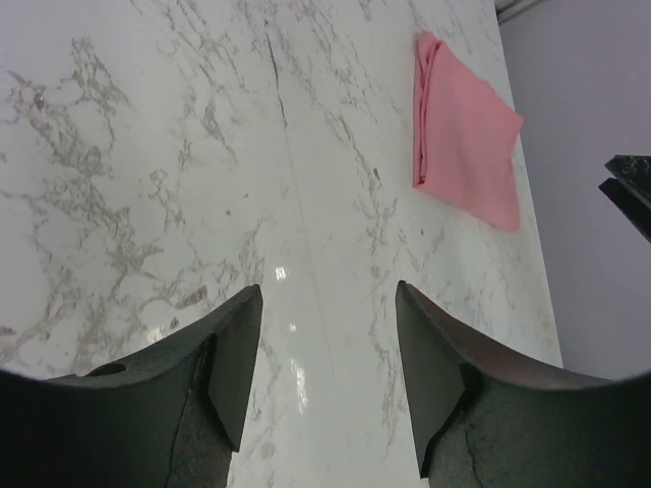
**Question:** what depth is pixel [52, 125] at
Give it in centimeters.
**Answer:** 24.2

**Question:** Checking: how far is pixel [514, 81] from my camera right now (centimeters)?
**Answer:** 75.1

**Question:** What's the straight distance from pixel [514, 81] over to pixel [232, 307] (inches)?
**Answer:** 31.8

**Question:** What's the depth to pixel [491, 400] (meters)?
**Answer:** 0.061

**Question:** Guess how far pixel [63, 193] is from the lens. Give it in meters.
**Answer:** 0.241

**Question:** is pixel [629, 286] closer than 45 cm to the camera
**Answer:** no

